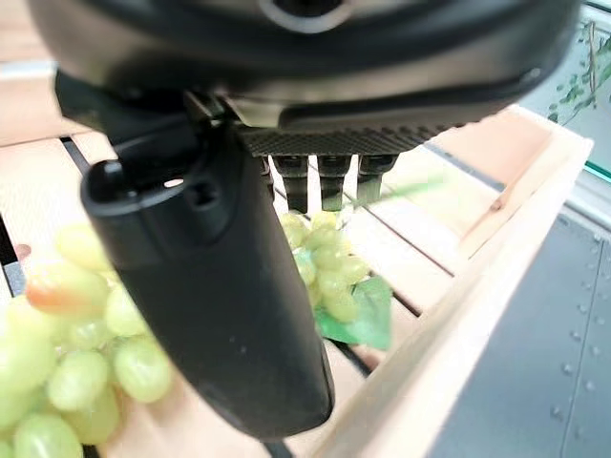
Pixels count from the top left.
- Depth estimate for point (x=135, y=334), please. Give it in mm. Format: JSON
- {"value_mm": 136}
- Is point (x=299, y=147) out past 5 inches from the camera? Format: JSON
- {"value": false}
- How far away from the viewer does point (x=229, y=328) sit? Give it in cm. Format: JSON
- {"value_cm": 6.6}
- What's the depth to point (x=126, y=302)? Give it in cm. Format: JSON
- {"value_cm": 12.8}
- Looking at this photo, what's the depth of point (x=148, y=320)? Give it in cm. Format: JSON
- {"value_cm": 6.0}
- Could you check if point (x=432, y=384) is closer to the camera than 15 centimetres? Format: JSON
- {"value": true}
